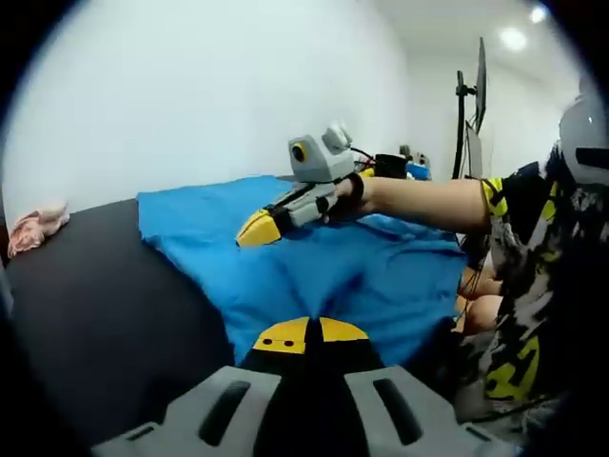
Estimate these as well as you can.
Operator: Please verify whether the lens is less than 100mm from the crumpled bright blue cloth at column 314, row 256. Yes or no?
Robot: No.
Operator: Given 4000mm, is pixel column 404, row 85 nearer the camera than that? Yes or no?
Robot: Yes.
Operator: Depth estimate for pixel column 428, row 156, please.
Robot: 1920mm.
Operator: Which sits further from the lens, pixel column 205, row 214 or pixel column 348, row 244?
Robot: Pixel column 205, row 214.
